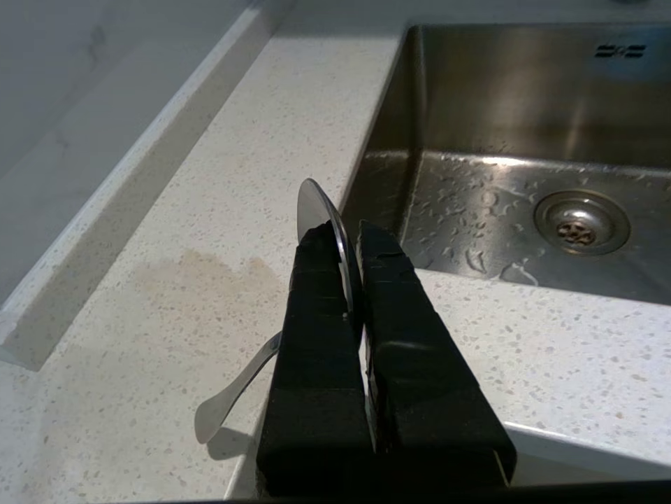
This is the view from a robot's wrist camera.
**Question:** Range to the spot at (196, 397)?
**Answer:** It's roughly 0.290 metres from the lens.

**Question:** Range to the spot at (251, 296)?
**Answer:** It's roughly 0.337 metres from the lens.

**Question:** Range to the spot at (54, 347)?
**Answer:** It's roughly 0.322 metres from the lens.

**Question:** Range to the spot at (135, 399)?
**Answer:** It's roughly 0.293 metres from the lens.

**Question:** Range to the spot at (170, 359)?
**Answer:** It's roughly 0.309 metres from the lens.

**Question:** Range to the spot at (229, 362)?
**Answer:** It's roughly 0.304 metres from the lens.

